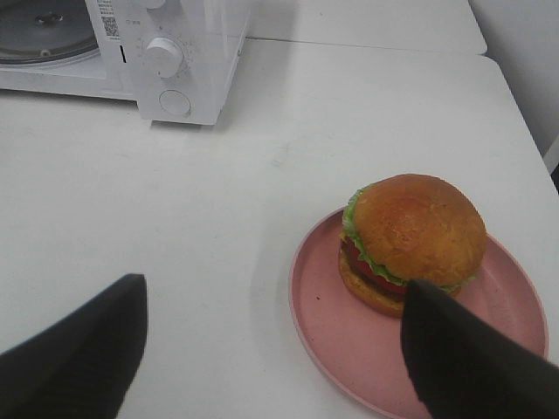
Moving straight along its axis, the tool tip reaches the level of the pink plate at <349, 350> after 180 mm.
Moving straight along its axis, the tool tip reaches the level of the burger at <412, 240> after 183 mm.
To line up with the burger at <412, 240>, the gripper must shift right.
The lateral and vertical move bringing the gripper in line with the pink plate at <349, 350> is 59 mm right and 170 mm down.
